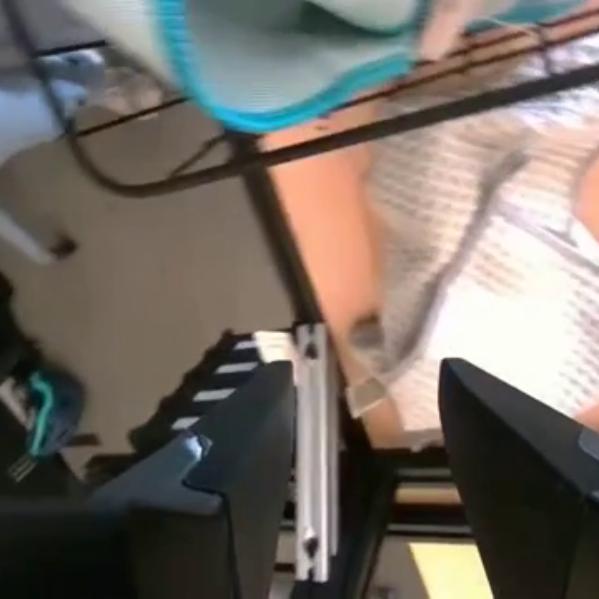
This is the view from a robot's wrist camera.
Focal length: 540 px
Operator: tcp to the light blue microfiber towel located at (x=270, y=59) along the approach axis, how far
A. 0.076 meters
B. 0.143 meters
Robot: A
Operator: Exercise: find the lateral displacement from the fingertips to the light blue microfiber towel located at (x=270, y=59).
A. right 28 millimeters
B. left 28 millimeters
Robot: B
